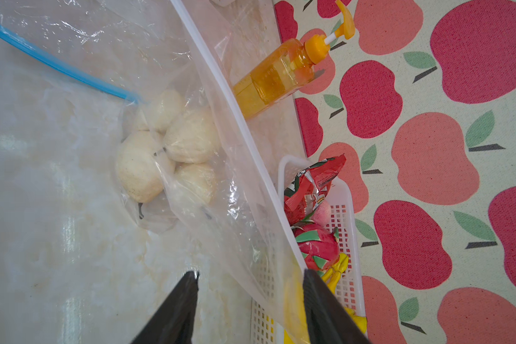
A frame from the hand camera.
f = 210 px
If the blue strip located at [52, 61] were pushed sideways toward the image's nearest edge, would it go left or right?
Left

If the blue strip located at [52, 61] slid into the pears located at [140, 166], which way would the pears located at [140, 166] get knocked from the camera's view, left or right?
Right

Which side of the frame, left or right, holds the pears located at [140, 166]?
Left

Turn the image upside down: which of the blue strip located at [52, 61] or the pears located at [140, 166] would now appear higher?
The pears

